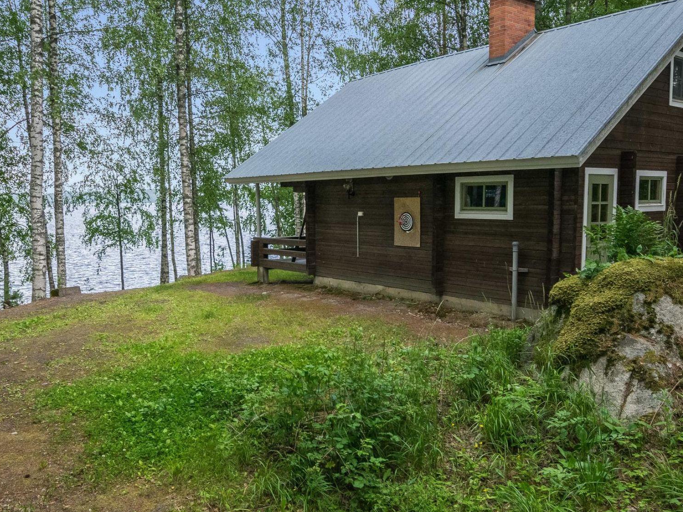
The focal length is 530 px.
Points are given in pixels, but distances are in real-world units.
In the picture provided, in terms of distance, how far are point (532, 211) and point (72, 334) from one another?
25.4ft

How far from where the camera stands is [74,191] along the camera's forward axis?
20.8 m

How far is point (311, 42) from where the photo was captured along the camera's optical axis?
20.9 metres

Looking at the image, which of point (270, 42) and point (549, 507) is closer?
point (549, 507)

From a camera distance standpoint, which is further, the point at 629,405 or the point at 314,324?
the point at 314,324

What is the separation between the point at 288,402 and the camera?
441cm

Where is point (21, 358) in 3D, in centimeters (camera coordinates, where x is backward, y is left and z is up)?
(-699, 443, -142)

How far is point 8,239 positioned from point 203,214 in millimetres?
8730

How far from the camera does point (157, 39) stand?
41.8 feet

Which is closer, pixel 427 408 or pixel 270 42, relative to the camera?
pixel 427 408

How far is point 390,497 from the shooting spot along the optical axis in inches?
141

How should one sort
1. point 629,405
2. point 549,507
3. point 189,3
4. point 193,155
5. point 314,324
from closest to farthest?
point 549,507 < point 629,405 < point 314,324 < point 189,3 < point 193,155

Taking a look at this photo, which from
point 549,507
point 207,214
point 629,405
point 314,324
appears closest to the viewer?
point 549,507

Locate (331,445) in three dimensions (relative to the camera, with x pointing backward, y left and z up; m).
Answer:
(-3.93, 0.08, -1.40)

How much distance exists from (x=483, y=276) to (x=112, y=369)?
6.36 m

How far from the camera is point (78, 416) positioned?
16.6 ft

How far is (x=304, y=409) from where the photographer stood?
4378 mm

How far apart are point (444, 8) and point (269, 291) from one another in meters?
14.7

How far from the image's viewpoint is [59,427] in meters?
4.82

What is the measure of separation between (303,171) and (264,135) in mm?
11866

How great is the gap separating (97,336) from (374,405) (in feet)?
18.6

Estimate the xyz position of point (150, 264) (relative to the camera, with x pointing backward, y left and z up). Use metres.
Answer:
(-41.01, 15.18, -0.64)

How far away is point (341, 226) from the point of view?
12.2 meters
